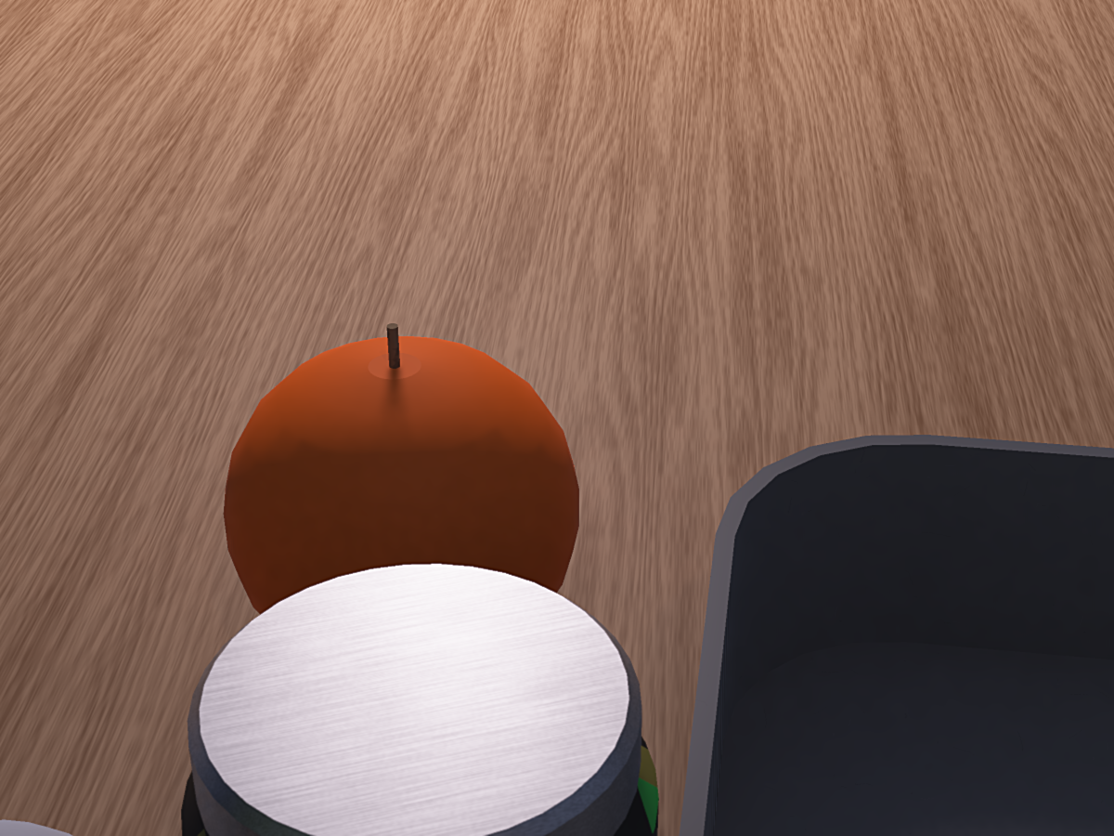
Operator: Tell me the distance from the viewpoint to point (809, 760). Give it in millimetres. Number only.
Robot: 400
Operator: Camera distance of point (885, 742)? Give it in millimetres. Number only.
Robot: 405
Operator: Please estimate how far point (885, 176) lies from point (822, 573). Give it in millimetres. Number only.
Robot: 290
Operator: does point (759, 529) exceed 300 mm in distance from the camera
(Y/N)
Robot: Y
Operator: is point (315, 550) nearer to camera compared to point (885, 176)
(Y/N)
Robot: Y
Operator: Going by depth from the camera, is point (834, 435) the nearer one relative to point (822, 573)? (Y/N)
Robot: N
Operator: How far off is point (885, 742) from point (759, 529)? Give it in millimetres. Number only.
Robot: 57
